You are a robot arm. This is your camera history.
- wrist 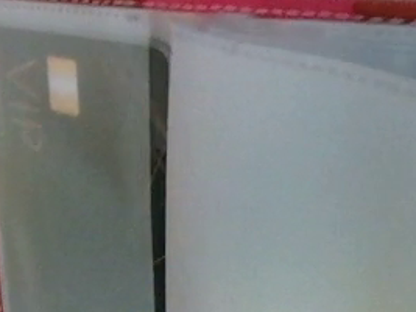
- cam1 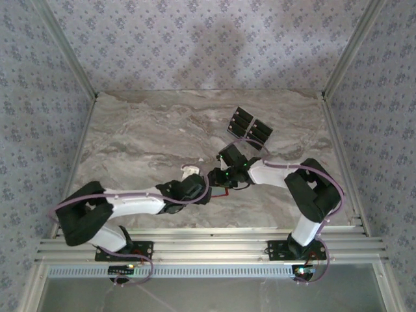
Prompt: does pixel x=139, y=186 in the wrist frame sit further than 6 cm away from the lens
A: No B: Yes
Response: B

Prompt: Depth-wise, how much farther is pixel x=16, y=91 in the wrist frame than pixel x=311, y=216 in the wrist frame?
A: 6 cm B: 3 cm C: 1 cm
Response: A

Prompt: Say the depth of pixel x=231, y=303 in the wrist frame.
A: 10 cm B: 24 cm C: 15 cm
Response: A

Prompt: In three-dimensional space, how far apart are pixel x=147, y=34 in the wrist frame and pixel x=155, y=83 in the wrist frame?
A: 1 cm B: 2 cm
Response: A

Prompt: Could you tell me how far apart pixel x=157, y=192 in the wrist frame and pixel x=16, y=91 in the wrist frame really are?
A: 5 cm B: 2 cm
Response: A

